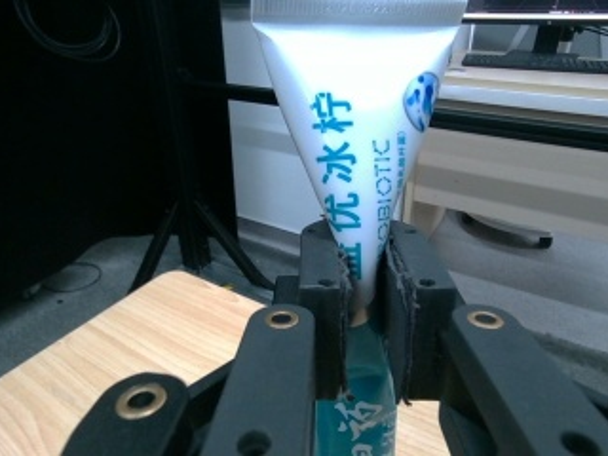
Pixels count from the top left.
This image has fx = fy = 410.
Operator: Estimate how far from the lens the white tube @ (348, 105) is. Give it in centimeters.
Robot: The white tube @ (348, 105) sits about 8.1 centimeters away.
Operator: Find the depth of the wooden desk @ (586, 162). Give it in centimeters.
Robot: About 109.3 centimeters from the camera.
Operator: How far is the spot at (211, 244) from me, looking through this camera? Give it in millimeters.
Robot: About 1780 millimeters.
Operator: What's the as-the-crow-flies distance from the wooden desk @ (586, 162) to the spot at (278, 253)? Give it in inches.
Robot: It comes to 45.6 inches.
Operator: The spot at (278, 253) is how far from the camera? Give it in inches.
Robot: Roughly 70.2 inches.
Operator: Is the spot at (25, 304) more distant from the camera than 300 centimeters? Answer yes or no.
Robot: No.
